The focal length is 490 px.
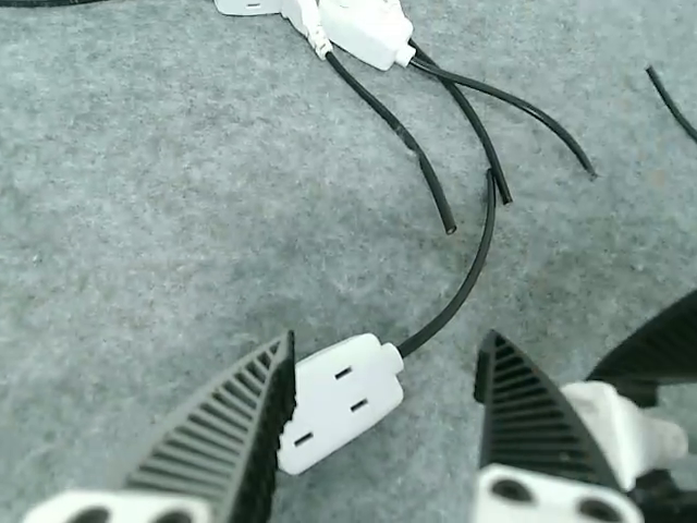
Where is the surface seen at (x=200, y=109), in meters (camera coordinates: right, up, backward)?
(-0.059, 0.064, -0.213)

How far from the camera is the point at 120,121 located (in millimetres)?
202

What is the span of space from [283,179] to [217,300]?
2.33 inches

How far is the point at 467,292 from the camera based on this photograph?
8.75 inches

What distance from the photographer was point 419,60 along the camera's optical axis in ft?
0.816

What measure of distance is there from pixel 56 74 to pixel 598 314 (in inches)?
10.40

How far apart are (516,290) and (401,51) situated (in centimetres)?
12.8

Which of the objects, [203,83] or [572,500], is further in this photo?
[203,83]

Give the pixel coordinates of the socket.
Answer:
(339, 401)

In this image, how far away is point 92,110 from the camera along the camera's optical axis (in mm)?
200

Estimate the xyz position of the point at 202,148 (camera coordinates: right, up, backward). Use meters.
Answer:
(-0.057, 0.046, -0.208)

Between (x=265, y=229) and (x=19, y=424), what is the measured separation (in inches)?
4.32

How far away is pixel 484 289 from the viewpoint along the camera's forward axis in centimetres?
22.8

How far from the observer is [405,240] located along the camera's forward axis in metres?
0.223

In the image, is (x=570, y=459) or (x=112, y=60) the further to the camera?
(x=112, y=60)

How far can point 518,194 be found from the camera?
0.816ft

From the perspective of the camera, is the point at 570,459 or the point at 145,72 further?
the point at 145,72

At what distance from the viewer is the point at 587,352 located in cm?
23.6
